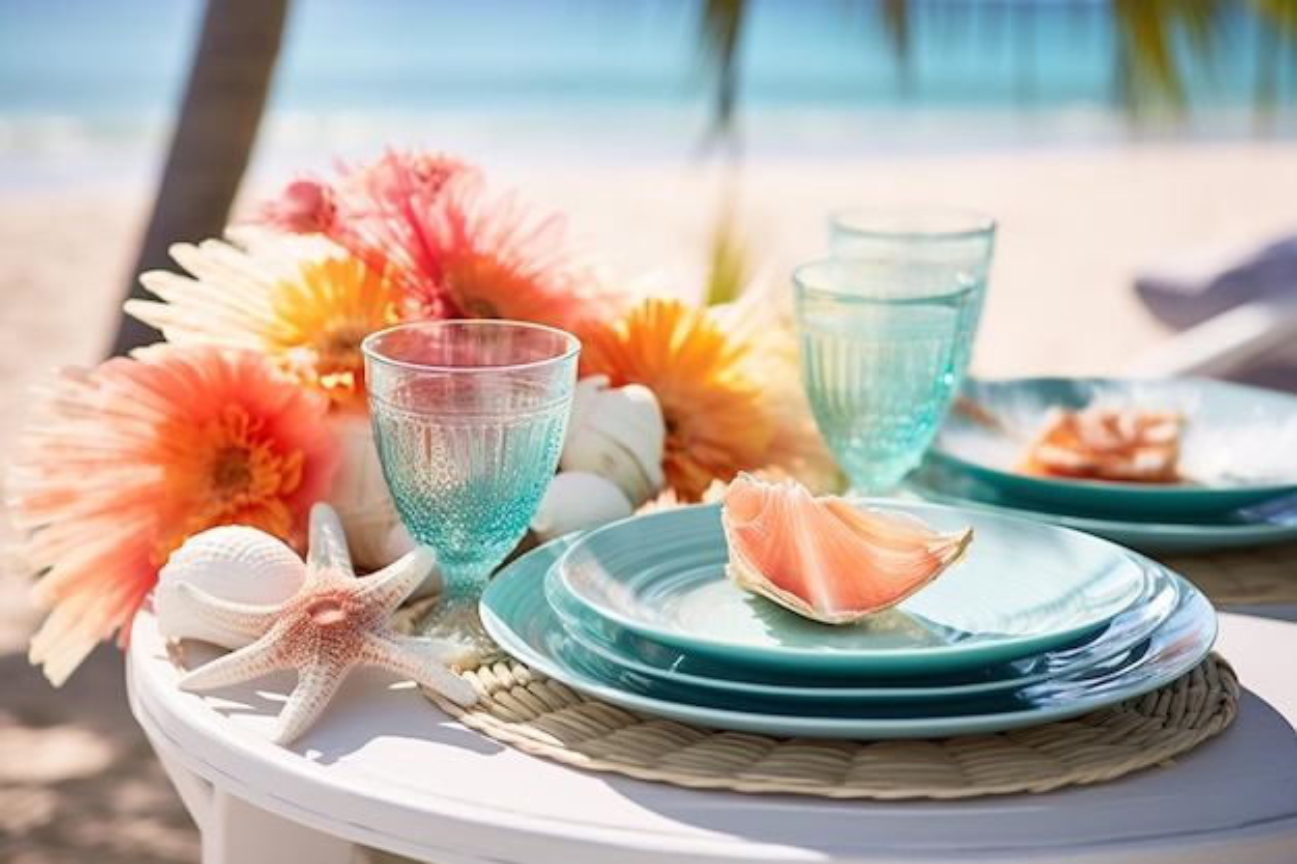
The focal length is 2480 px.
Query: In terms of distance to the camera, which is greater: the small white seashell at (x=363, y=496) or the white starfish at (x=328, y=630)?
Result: The small white seashell.
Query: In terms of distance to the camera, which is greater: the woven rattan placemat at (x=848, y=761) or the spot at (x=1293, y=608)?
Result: The spot at (x=1293, y=608).
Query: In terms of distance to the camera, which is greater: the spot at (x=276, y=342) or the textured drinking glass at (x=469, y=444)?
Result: The spot at (x=276, y=342).
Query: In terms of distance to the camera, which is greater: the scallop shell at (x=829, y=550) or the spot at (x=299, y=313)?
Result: The spot at (x=299, y=313).
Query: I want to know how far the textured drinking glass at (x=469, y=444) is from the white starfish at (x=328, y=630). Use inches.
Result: 3.6 in or so.
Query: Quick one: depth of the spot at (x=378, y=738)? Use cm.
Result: 94.7 cm from the camera.
